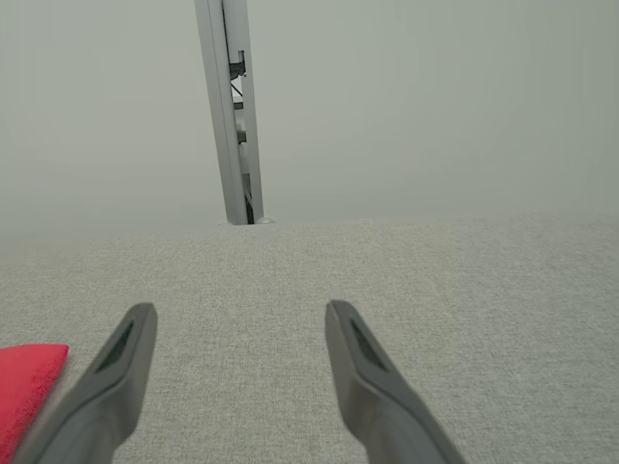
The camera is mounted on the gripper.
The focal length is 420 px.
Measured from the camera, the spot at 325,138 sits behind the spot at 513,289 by 32 cm.
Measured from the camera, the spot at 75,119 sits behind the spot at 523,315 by 30 cm.
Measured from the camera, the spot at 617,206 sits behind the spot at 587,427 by 49 cm.
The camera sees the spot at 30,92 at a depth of 56 cm.
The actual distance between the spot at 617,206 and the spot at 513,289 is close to 51 cm.
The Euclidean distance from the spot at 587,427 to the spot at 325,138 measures 49 cm.
